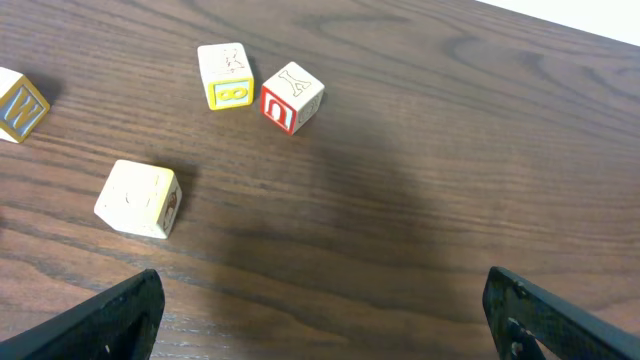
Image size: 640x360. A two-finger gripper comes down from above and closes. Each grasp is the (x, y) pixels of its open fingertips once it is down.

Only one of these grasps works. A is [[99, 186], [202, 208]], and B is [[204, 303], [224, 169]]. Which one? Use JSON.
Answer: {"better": "A", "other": "misses"}

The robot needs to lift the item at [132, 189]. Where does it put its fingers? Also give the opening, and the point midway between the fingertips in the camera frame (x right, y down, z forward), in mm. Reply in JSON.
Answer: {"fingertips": [[129, 260], [166, 162]], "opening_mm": 59, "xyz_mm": [-94, 16, 180]}

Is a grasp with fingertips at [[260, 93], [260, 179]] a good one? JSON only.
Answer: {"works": false, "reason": "blocked"}

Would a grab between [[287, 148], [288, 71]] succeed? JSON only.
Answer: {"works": true}

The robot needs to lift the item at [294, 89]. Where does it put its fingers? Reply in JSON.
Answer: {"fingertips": [[269, 149], [328, 86]]}

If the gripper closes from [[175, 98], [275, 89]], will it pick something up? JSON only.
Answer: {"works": false, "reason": "blocked"}

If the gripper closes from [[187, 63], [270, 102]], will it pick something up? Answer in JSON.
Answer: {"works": false, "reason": "blocked"}

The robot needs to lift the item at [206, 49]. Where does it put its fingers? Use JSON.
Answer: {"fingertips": [[186, 90], [261, 81]]}

